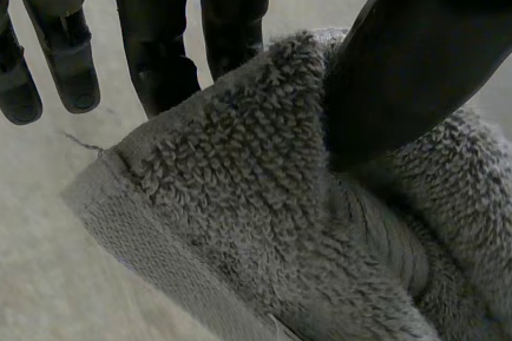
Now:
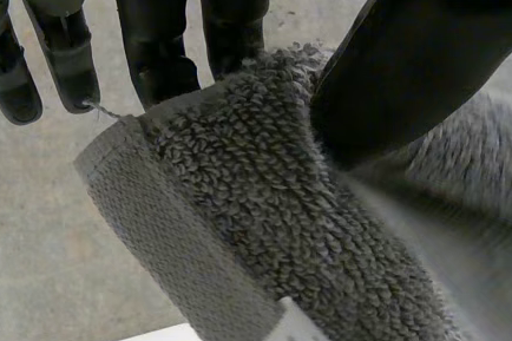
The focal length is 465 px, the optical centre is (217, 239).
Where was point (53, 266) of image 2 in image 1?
out of view
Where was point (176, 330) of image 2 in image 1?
out of view
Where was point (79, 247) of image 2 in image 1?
out of view
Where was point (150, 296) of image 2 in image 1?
out of view
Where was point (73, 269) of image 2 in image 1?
out of view
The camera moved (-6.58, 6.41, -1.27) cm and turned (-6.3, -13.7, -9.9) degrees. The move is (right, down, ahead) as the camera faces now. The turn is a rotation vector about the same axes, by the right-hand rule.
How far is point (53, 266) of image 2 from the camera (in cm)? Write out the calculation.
Same point in image 1: out of view, so can't triangulate
Depth ≈ 65.4 cm
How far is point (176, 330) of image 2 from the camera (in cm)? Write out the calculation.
Same point in image 1: out of view, so can't triangulate
Depth ≈ 67.9 cm
